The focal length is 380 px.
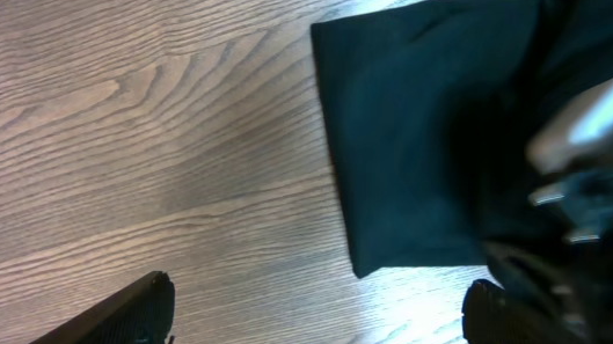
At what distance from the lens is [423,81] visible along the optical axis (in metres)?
0.292

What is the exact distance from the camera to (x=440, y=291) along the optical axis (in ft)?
1.113

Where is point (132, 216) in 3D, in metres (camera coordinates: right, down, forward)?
(-0.153, 0.039, 0.339)

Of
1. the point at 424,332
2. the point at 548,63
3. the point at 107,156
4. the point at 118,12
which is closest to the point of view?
the point at 548,63

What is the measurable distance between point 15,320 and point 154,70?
0.930ft

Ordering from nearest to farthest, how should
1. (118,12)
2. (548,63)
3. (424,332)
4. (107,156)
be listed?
(548,63) < (118,12) < (107,156) < (424,332)

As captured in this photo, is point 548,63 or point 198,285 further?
point 198,285

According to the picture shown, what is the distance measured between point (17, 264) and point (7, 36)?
204 mm

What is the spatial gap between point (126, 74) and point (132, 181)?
9.0cm

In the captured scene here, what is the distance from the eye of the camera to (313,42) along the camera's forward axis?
29.0cm

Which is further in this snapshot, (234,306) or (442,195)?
(234,306)

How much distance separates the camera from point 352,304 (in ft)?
1.141

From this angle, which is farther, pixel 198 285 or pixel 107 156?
pixel 198 285

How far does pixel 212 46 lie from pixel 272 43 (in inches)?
1.88

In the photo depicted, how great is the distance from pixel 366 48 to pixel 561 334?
25.6 cm

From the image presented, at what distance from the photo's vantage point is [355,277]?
34.1 cm

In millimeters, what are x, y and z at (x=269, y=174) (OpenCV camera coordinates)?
(-31, 2, 321)

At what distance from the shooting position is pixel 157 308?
89 millimetres

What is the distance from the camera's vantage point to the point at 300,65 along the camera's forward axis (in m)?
0.296

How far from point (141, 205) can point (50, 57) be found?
0.140 m

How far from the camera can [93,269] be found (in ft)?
1.165

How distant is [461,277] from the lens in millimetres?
335

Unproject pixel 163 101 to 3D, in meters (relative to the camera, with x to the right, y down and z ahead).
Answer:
(-0.116, -0.058, 0.310)
